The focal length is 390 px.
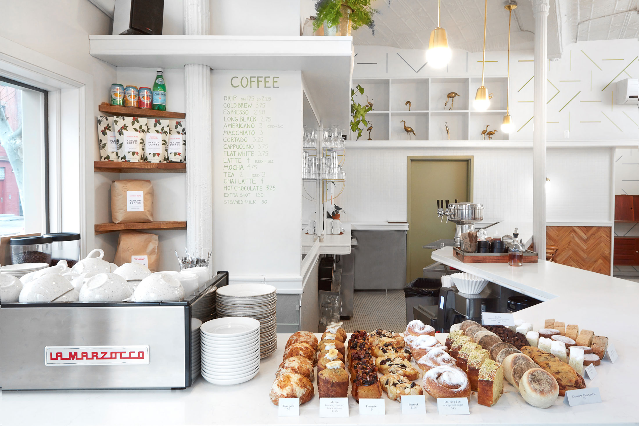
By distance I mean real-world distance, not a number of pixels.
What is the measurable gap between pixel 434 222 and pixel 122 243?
17.0 ft

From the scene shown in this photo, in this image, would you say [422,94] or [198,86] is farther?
[422,94]

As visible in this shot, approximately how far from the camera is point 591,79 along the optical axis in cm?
636

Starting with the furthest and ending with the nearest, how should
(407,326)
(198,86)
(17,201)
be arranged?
(198,86), (17,201), (407,326)

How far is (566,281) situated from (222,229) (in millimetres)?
2249

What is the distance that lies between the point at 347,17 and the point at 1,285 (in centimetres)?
232

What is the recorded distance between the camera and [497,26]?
5.46m

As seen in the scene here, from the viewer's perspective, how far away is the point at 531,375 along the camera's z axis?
969 mm

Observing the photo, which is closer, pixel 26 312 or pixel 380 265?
pixel 26 312

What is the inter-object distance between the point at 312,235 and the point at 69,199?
251 centimetres

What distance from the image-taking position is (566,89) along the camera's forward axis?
6.38 meters

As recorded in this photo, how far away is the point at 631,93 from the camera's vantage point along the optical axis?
6059mm

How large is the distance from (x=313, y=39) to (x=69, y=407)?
2157 millimetres

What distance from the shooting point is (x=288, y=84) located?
2.62m

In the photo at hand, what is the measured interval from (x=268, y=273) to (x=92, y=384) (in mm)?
1675

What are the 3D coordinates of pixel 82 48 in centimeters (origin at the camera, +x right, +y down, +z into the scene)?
(-144, -100, 235)

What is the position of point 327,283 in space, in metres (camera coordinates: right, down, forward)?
(0.09, 0.79, 4.32)

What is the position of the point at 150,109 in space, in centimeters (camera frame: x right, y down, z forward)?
(-113, -69, 259)

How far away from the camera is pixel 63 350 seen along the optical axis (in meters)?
1.02

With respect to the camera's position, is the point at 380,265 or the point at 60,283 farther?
the point at 380,265

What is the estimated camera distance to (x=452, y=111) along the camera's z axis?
6.31 meters

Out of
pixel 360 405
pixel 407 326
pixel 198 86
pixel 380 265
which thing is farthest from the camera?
pixel 380 265

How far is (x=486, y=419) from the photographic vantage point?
91 cm
